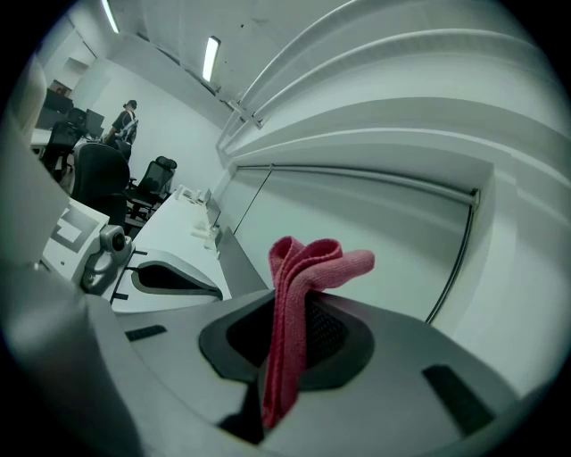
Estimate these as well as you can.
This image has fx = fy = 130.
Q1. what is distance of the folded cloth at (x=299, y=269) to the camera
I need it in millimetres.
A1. Approx. 98 millimetres

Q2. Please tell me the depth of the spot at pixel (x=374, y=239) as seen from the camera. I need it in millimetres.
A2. Approx. 594 millimetres

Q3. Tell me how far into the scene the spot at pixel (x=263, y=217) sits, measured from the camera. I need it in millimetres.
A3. Approx. 1279 millimetres

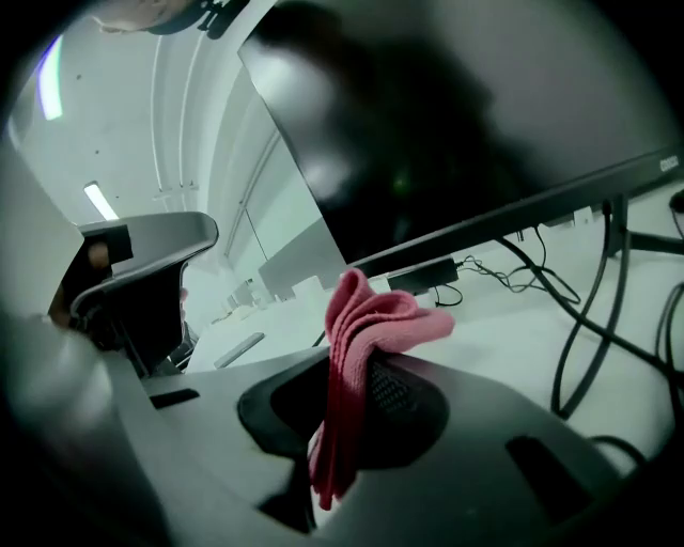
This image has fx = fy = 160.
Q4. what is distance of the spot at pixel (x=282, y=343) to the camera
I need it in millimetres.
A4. Approx. 372 millimetres

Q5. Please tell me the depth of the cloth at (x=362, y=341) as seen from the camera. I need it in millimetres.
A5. Approx. 86 millimetres

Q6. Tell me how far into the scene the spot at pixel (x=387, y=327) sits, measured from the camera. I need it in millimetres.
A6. Approx. 87 millimetres

